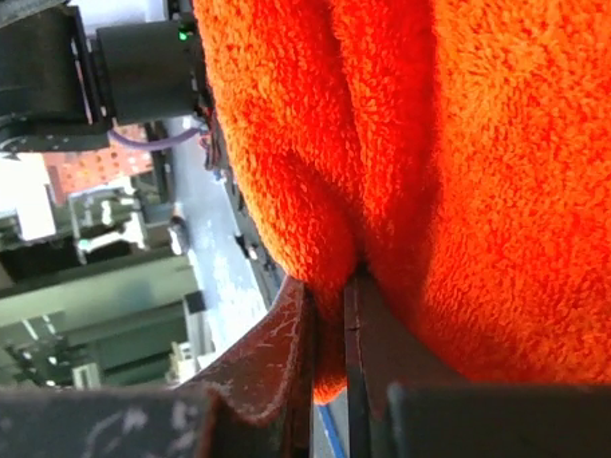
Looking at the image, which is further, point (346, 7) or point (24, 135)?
point (24, 135)

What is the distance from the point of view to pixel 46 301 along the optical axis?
387.8 centimetres

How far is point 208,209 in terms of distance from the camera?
1.822ft

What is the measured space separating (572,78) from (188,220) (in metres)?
0.710

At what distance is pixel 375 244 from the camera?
0.123 metres

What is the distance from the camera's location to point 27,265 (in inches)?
152.04

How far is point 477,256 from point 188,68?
29.9cm

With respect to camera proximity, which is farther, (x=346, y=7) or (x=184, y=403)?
(x=346, y=7)

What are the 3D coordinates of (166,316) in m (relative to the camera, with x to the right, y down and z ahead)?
(-0.928, 0.588, 4.056)

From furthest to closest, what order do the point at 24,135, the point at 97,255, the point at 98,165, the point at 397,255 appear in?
1. the point at 97,255
2. the point at 98,165
3. the point at 24,135
4. the point at 397,255

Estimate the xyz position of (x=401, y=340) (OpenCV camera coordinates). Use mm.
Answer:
(16, 18, 94)

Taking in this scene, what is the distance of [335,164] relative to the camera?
0.117 metres

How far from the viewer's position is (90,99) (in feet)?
1.173

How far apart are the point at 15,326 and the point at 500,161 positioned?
427.8cm

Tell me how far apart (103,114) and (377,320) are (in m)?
0.303

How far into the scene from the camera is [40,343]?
394.7cm

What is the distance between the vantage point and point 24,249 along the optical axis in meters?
3.840

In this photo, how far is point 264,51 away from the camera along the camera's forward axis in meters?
0.107

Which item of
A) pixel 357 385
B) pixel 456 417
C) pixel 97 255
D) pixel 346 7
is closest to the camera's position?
pixel 456 417

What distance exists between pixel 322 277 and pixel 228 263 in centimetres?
38.5

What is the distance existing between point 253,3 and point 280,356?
6.2 centimetres

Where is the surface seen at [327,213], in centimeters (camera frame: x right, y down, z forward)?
(0.5, -0.3, 12.1)

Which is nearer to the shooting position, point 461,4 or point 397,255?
point 461,4
